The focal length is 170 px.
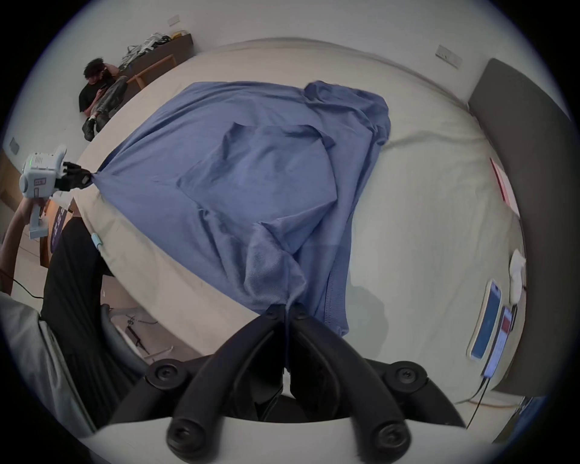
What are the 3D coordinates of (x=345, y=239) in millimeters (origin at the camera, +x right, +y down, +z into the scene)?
(73, 9, 218)

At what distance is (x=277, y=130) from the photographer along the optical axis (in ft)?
0.842

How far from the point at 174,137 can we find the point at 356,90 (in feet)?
1.453

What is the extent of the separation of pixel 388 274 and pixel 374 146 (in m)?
0.212

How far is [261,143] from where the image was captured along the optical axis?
0.249m

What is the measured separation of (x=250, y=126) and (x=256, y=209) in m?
0.169

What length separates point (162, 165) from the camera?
0.825ft

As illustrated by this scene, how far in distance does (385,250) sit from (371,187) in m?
0.099

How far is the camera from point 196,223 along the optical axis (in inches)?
8.03

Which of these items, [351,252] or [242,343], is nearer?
[242,343]

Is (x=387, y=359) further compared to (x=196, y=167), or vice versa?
(x=196, y=167)

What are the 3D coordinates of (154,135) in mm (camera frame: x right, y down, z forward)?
(-329, -236, 285)

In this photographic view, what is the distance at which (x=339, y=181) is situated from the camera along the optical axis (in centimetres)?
22.8

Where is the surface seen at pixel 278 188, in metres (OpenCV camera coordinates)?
(-0.016, -0.060, 0.231)

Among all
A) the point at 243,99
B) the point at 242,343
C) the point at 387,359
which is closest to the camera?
the point at 242,343

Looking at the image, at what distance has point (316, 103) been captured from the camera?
28.2 cm

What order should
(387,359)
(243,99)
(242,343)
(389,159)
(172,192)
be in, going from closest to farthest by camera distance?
1. (242,343)
2. (387,359)
3. (172,192)
4. (389,159)
5. (243,99)

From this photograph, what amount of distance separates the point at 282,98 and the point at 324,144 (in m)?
0.178

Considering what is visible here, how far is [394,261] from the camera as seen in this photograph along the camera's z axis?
0.679ft

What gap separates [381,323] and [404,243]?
116mm

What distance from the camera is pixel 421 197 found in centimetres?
23.0

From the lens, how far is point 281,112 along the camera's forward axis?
0.928ft

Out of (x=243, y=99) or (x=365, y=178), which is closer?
(x=365, y=178)
